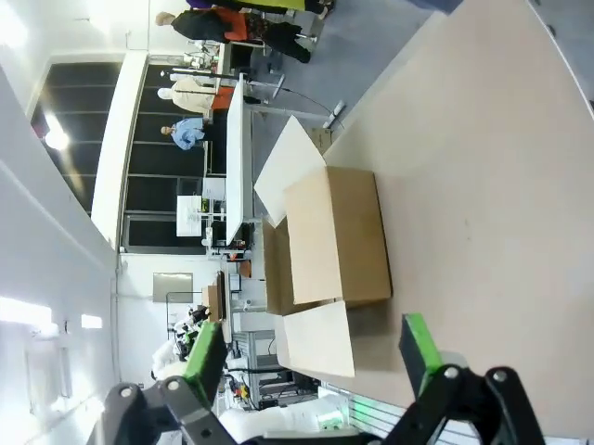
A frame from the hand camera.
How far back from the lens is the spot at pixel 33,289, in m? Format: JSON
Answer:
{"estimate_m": 2.525}
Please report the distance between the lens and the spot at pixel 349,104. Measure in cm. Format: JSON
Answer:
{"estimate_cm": 249.2}
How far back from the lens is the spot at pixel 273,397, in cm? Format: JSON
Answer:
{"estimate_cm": 253.2}
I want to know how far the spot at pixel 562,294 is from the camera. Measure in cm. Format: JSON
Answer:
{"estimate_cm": 27.7}
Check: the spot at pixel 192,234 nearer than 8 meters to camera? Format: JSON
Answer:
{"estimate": true}
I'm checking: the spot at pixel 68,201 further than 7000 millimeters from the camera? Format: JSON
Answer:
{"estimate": false}
